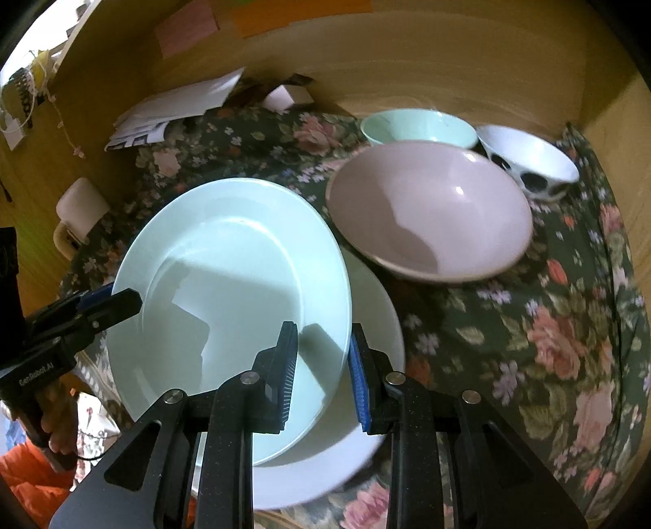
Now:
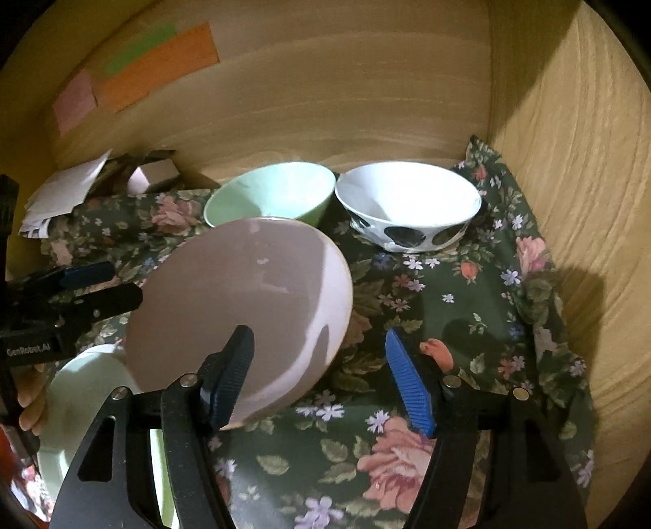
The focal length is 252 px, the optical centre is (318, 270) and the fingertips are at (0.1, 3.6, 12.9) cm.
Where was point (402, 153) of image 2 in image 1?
[517, 123]
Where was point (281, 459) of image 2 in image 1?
[477, 330]
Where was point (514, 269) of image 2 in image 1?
[595, 230]
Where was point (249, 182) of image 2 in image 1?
[390, 119]
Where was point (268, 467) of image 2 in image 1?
[468, 338]
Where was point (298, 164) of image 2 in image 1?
[436, 112]
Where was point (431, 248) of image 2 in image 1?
[545, 198]
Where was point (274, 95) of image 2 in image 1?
[421, 51]
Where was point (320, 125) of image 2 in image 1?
[457, 85]
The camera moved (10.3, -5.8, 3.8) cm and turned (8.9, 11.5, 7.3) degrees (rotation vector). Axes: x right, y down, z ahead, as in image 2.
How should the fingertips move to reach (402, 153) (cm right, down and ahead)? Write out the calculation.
Same point in image 1: (517, 123)
Lens distortion: too large to triangulate
Depth by eye ≈ 27.9 cm
Right of the camera ≈ 10.4 cm
Down from the camera ≈ -14.6 cm
From the fingertips = (right, down, depth) − fingertips = (10.4, -14.6, 27.9) − (0.1, 3.6, 12.9) = (10.3, -18.2, 15.0) cm
Between the fingers? no
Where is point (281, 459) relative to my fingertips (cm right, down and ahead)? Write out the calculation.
Same point in image 1: (477, 330)
Lens distortion: too large to triangulate
Depth by eye ≈ 11.4 cm
Right of the camera ≈ -2.2 cm
Down from the camera ≈ 10.9 cm
From the fingertips = (right, down, depth) − fingertips = (-2.2, 10.9, 11.4) − (0.1, 3.6, 12.9) = (-2.3, 7.3, -1.5) cm
Between the fingers? no
